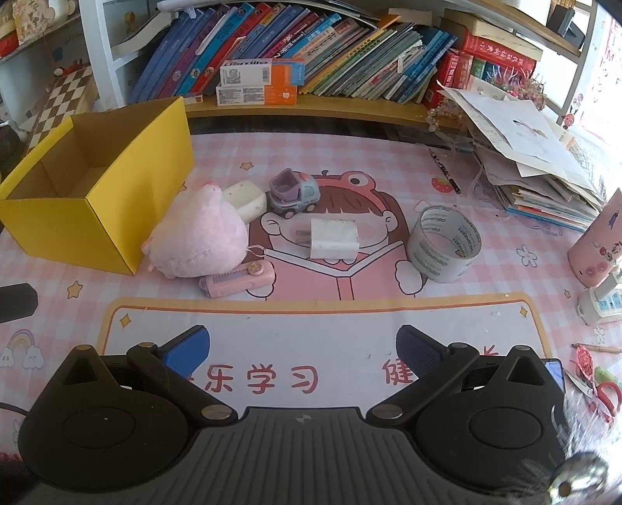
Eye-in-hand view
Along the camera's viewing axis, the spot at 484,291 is 0.296 m out.
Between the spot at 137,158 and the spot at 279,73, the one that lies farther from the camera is the spot at 279,73.
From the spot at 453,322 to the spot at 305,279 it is 0.165 m.
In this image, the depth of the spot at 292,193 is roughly 0.327 m.
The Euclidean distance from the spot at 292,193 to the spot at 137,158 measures 0.181 m.
